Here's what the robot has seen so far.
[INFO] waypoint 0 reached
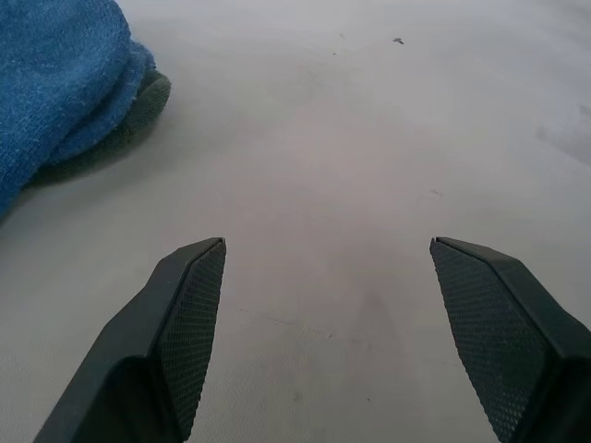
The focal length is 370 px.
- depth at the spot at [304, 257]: 12.4 centimetres
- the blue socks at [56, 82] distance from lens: 13.1 centimetres
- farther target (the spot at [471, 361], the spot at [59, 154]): The spot at [59, 154]
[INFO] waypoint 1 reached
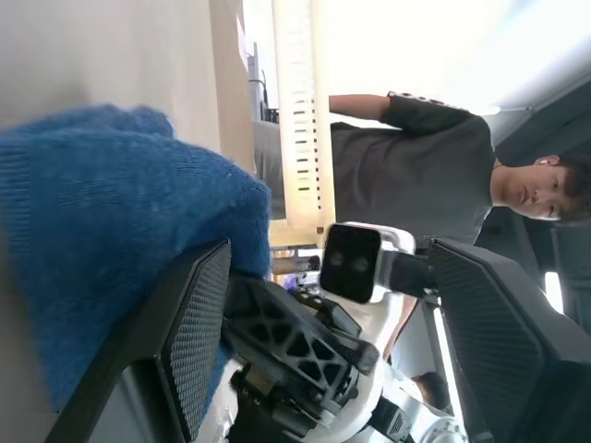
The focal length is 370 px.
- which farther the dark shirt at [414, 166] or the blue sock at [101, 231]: The dark shirt
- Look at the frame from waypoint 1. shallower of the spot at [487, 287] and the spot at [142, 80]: The spot at [487, 287]
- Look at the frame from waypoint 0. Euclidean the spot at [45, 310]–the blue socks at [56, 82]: 8.3 centimetres
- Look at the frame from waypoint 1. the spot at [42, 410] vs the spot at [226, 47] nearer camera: The spot at [42, 410]
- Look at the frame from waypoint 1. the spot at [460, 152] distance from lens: 96.4 centimetres
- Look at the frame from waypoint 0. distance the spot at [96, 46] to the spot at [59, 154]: 4.6 centimetres
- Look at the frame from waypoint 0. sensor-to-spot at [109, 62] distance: 14.0 centimetres
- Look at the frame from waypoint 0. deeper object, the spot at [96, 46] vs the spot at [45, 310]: The spot at [96, 46]
